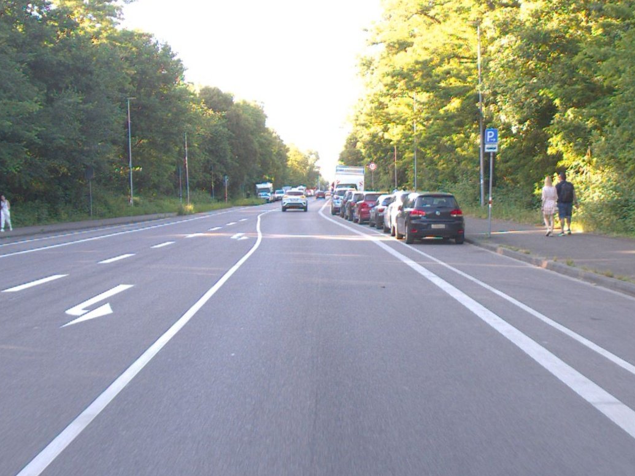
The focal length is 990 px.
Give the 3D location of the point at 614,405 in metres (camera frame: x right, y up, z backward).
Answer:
(2.17, -1.17, -7.25)

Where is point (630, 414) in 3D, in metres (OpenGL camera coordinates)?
(2.21, -1.19, -7.01)

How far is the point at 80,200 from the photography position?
207 ft

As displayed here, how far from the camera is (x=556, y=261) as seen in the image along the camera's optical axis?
65.9 ft

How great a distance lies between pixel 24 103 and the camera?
148 feet

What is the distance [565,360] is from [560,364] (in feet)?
0.75

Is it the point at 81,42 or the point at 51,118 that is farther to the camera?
the point at 81,42

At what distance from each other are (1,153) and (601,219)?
29.6m

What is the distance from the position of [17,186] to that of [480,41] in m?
27.0

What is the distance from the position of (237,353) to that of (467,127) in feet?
130

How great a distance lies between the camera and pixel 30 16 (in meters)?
56.2

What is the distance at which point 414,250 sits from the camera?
25.3 m

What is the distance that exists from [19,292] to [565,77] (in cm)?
2480

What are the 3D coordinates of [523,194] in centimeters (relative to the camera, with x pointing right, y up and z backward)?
(907, 185, -4343)

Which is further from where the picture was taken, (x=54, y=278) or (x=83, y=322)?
(x=54, y=278)

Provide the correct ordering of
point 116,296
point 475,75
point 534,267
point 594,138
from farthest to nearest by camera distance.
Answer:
point 475,75, point 594,138, point 534,267, point 116,296

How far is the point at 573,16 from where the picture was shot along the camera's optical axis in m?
36.9

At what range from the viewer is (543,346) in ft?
32.8

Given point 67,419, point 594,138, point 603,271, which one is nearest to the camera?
point 67,419

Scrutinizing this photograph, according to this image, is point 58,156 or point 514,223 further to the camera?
point 58,156

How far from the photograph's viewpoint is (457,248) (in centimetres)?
2658

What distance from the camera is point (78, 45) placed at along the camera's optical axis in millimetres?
56198

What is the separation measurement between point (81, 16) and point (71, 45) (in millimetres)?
2459
